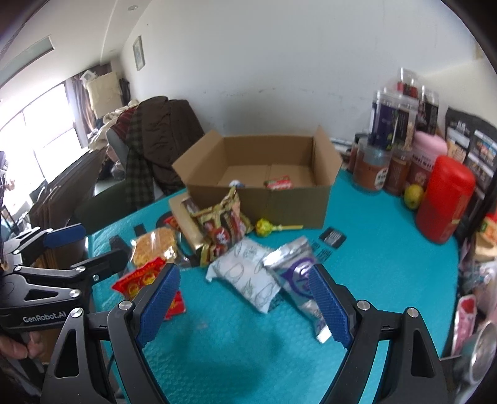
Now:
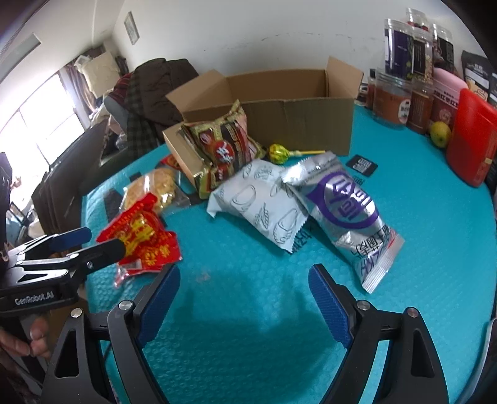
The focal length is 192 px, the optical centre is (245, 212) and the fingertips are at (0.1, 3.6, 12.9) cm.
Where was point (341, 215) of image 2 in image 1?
[304, 290]
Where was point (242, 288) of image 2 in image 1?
[231, 335]
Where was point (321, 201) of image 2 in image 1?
[290, 280]
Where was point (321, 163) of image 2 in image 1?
[294, 248]
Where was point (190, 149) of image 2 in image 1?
[192, 224]
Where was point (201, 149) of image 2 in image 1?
[203, 231]
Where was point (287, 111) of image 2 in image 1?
[273, 196]
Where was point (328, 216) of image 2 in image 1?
[295, 289]
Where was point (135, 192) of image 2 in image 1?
[143, 248]
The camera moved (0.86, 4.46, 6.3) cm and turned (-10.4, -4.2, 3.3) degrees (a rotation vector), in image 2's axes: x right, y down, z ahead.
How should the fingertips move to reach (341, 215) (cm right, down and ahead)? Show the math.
Same point in image 1: (304, 290)
Lens distortion: too large to triangulate
Depth by eye ≈ 13.9 cm
Right of the camera ≈ 7.7 cm
Down from the camera ≈ 0.3 cm
From the fingertips = (right, down, depth) − fingertips = (7.7, 0.3, 13.9) − (0.1, 3.6, 12.9) = (7.6, -3.3, 1.0) cm
If I closed now, would that point be between the fingertips? no
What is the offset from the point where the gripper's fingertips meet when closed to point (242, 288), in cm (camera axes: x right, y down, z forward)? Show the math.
Same point in image 1: (231, 335)
Lens distortion: too large to triangulate
Depth by eye ≈ 15.4 cm
Right of the camera ≈ -0.2 cm
Down from the camera ≈ 6.4 cm
From the fingertips = (right, down, depth) − fingertips = (-0.2, 6.4, 15.4) − (0.1, 3.6, 12.9) = (-0.3, 2.8, 2.5) cm
If I closed now, would that point be between the fingertips? no
